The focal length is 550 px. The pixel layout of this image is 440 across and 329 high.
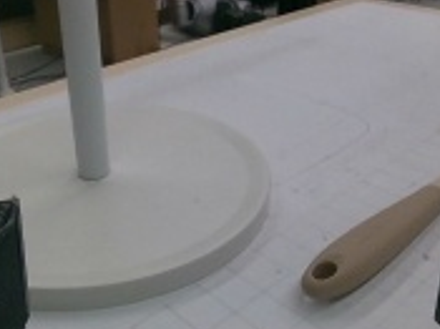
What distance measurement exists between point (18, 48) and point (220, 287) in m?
2.626

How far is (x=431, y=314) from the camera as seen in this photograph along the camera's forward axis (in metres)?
0.242

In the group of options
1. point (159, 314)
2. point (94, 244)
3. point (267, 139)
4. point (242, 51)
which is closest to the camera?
point (159, 314)

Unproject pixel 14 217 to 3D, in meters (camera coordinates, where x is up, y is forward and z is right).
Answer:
(-0.009, 0.094, -0.037)

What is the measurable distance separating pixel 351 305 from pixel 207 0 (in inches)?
97.34

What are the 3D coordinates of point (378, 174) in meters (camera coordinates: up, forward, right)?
(-0.007, 0.350, 0.098)

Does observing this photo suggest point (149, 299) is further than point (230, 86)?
No

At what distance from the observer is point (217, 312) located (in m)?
0.241

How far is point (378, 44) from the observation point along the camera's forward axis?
591 millimetres

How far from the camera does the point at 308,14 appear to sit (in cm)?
69.5

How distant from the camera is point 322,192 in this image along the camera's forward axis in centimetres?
33.2

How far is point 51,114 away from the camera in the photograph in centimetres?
40.2

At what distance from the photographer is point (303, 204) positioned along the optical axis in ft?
1.045

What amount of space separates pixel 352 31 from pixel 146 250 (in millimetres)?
450

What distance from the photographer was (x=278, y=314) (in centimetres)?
24.0

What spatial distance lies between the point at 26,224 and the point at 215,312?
112mm

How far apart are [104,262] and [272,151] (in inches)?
6.41

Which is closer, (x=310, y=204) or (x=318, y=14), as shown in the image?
(x=310, y=204)

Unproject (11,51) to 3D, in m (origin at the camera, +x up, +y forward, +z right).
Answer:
(0.541, 2.590, -1.004)

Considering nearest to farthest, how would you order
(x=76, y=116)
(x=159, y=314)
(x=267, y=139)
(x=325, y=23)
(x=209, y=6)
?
1. (x=159, y=314)
2. (x=76, y=116)
3. (x=267, y=139)
4. (x=325, y=23)
5. (x=209, y=6)

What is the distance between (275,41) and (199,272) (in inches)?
15.38

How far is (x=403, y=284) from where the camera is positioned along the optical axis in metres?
0.260

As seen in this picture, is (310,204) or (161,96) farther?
(161,96)
